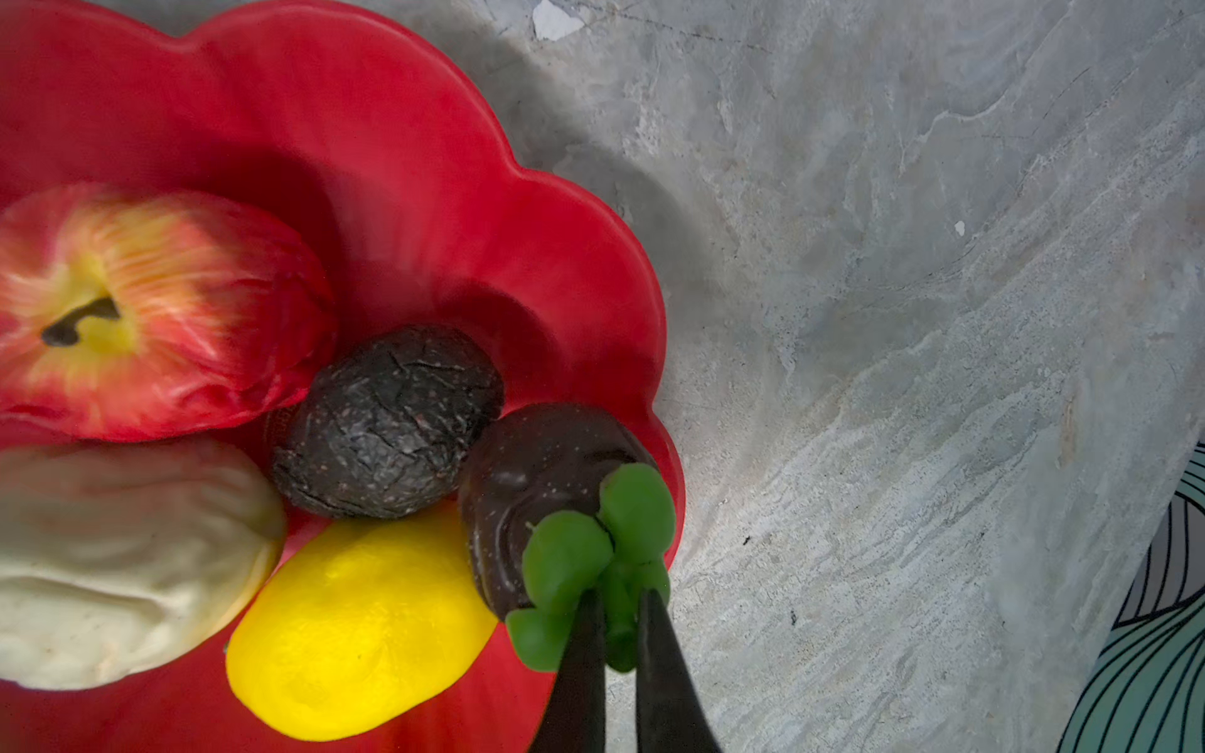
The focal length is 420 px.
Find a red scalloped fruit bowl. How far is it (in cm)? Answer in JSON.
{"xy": [303, 111], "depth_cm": 12.7}
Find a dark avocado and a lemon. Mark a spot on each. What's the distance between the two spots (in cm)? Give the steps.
Dark avocado: pixel (391, 419), depth ≈ 12.4 cm
Lemon: pixel (370, 623), depth ≈ 12.6 cm
Offset in the image plane ≈ 5.8 cm
Depth offset = 12.6 − 12.4 = 0.2 cm
Total distance = √(offset in the image plane² + depth offset²) = √(5.8² + 0.2²) = 5.8 cm
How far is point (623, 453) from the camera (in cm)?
10.9
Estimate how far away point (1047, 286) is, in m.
0.276
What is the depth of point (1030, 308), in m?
0.274
